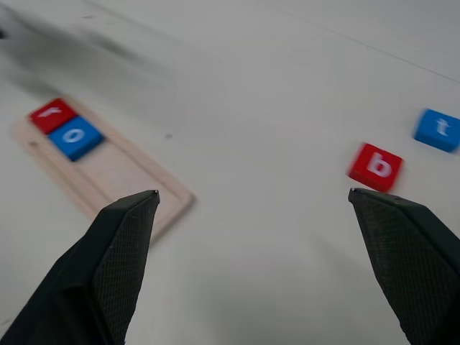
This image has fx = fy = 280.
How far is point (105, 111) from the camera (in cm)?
23.8
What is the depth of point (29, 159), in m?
0.214
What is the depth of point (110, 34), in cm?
30.6
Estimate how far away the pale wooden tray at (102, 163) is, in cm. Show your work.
Physical size ≈ 5.8 cm
Opposite edges: (72, 200), (124, 138)
Apparent size = √((124 − 72)² + (200 − 138)²) = 81 px
Depth = focal length × physical size / apparent size = 280 × 5.8 / 81 = 20.0 cm
